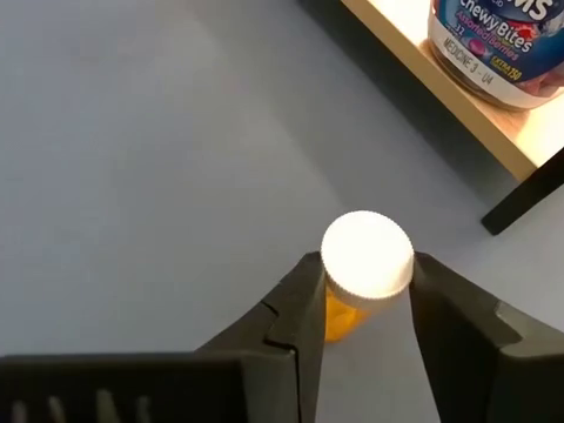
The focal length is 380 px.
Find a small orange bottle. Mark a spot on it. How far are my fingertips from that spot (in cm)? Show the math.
Where the fingertips would meet: pixel (378, 274), depth ≈ 10.9 cm
Small orange bottle: pixel (361, 273), depth ≈ 9.8 cm
Forward = object depth - fingertip depth = 9.8 - 10.9 = -1.1 cm
Right of the fingertips ≈ -0.5 cm
Down from the fingertips ≈ -0.2 cm
Distance = sqrt(forward^2 + right^2 + down^2) = sqrt((-1.1)^2 + (-0.5)^2 + (-0.2)^2) = 1.2 cm
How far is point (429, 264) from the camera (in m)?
0.10
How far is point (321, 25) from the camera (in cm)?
24.3
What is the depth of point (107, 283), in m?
0.14
